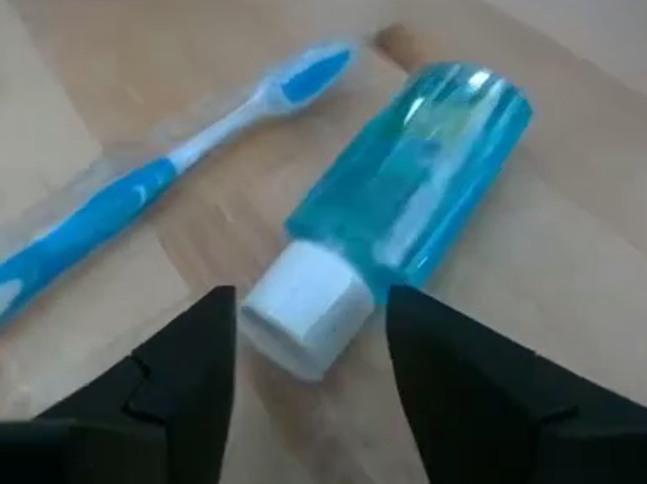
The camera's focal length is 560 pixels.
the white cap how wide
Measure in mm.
22 mm
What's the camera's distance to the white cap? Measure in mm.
108 mm
